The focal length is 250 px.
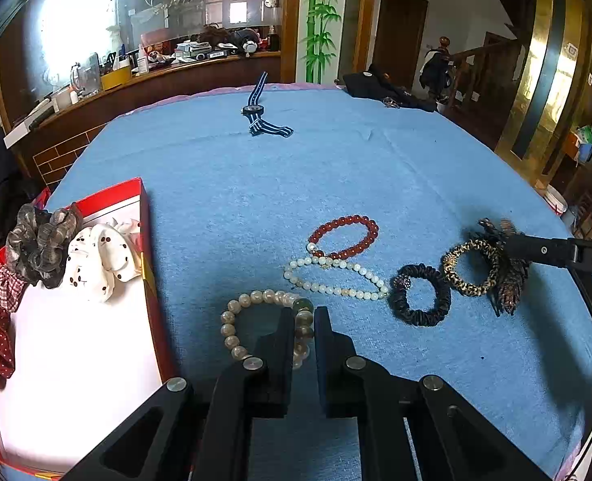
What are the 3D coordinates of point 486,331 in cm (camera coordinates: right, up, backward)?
(15.9, -7.5, -15.2)

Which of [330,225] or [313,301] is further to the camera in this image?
[330,225]

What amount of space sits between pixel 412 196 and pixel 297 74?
82.1 centimetres

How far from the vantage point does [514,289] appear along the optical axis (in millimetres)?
154

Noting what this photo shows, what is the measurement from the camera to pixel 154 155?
1.047 ft

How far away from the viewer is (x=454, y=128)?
0.479 meters

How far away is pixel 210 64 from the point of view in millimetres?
580

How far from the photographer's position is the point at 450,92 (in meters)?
2.306

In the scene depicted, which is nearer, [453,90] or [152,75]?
[152,75]

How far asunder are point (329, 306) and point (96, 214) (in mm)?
267

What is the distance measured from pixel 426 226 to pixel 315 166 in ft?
0.488

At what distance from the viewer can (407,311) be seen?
16.2 centimetres

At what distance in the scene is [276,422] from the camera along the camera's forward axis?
4.63 inches

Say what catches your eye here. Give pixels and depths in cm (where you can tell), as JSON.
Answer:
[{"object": "white pearl strand", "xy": [335, 279]}, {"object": "grey scrunchie", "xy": [39, 243]}, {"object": "red bead bracelet", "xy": [343, 239]}, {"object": "leopard-print scrunchie", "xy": [467, 290], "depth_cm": 17.6}, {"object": "beige bead bracelet", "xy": [242, 303]}, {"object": "clip", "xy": [509, 287], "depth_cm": 15.8}]

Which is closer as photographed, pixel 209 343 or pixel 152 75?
pixel 209 343

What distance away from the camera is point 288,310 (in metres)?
0.117

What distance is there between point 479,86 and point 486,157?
9.873 ft

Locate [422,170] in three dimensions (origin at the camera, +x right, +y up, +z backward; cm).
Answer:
(17.7, 10.0, -31.0)
